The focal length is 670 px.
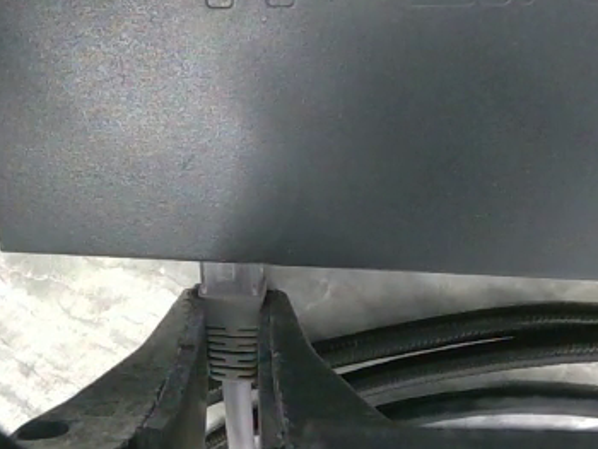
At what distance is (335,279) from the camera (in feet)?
0.485

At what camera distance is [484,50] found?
107mm

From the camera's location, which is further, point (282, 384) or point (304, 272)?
point (304, 272)

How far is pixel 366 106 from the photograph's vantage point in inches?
4.41

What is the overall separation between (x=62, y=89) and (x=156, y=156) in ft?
0.066

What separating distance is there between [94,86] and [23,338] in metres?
0.081

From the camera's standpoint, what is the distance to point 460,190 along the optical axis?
0.115 metres

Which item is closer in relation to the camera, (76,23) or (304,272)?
(76,23)

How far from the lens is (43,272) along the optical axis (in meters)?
0.157

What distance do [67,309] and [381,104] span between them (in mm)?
94

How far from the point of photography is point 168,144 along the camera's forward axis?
4.64 inches

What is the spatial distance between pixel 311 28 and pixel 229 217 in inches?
1.43

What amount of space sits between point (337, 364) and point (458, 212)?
2.03 inches

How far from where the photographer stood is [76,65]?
114 millimetres

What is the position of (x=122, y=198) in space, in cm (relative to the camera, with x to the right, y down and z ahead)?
(-3.3, -0.5, 12.2)

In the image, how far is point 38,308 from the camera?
0.161 m

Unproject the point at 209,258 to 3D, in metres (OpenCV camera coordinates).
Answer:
(-0.017, 0.006, 0.127)

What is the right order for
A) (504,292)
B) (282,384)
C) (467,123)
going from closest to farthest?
(282,384) < (467,123) < (504,292)

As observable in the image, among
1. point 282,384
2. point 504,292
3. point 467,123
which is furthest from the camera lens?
point 504,292

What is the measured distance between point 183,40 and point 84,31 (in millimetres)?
17

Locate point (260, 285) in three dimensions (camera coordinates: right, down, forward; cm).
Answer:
(-0.8, 1.3, 13.8)

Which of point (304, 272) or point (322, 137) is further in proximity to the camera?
point (304, 272)

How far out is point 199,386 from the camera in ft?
0.369
